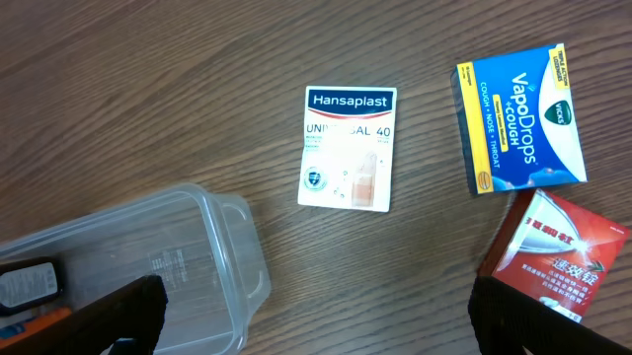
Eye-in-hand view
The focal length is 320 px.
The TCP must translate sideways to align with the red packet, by 191 millimeters to the right.
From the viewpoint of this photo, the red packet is 248 millimeters away.
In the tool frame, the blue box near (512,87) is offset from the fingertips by 160 millimeters to the right, 30 millimeters up and 195 millimeters forward.
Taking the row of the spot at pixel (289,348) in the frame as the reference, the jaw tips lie above it.
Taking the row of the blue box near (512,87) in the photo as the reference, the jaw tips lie below it.
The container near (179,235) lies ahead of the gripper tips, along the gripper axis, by 215 millimeters.
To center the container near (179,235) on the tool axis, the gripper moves 146 millimeters to the left and 130 millimeters down.
